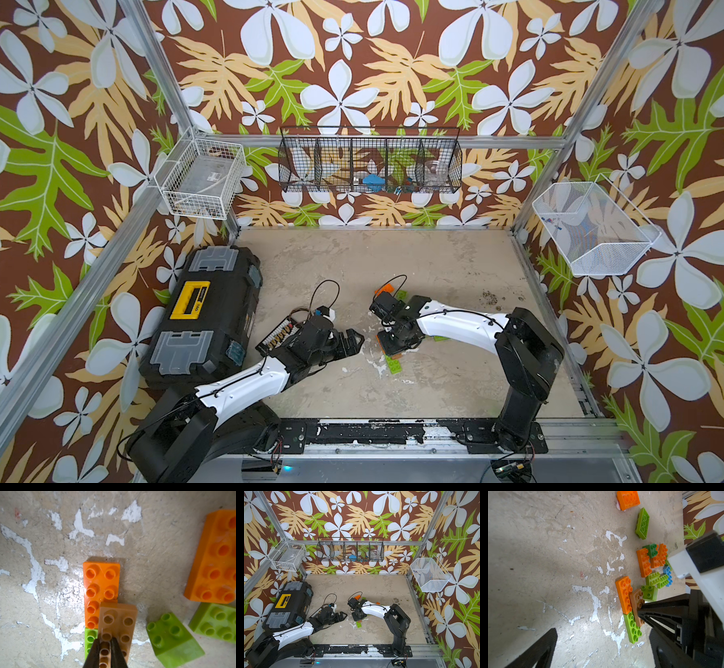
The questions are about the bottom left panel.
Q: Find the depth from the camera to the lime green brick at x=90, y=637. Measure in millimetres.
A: Looks like 113 mm.
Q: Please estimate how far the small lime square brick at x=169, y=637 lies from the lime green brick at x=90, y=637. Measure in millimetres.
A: Somewhere around 75 mm.
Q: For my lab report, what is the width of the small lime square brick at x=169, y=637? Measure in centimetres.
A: Around 3.1 cm across.
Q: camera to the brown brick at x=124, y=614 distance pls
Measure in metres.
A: Roughly 0.088 m.
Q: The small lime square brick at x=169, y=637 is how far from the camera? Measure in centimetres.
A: 8.7 cm, roughly.
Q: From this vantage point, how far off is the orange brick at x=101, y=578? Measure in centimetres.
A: Roughly 9.2 cm.
